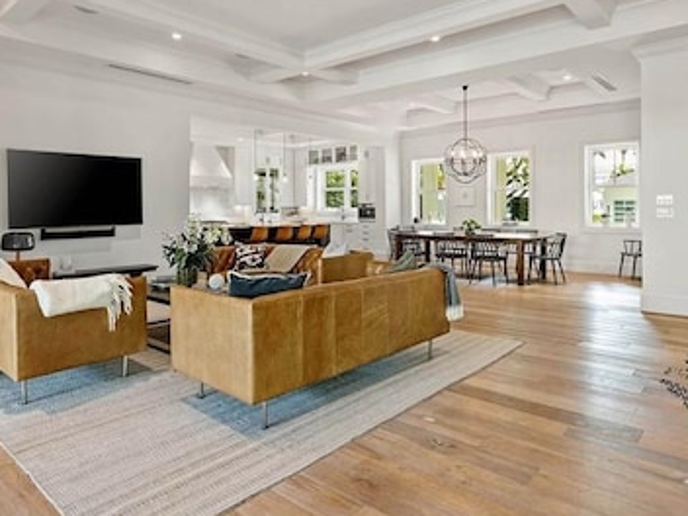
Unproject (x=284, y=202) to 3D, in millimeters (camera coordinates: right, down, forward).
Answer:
(-1506, -1432, 12656)

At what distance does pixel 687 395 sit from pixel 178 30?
5.41 metres

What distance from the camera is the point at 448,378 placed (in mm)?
3813

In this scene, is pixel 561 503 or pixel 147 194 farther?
pixel 147 194

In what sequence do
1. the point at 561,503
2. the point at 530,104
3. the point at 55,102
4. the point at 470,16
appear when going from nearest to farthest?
the point at 561,503 → the point at 470,16 → the point at 55,102 → the point at 530,104

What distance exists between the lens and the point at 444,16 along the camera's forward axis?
5282mm

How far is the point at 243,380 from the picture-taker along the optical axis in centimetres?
284

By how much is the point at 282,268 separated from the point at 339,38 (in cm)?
294

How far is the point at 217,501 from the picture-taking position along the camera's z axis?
2271 millimetres

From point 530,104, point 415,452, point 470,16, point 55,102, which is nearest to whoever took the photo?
point 415,452

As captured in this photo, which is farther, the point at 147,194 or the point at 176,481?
the point at 147,194

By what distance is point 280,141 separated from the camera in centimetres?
1177

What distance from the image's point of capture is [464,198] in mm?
11111

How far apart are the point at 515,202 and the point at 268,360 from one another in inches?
339

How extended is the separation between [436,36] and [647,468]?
457 centimetres

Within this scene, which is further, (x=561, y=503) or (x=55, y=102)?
(x=55, y=102)

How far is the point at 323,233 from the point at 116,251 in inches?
138

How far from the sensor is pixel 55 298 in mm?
3169

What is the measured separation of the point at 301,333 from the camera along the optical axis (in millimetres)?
3036

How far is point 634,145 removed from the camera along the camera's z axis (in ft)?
29.4

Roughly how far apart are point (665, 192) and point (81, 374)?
6157mm

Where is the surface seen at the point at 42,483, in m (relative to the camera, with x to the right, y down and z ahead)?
(-1.37, 1.01, 2.36)

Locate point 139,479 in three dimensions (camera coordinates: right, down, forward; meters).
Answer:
(-0.94, 1.00, 2.41)
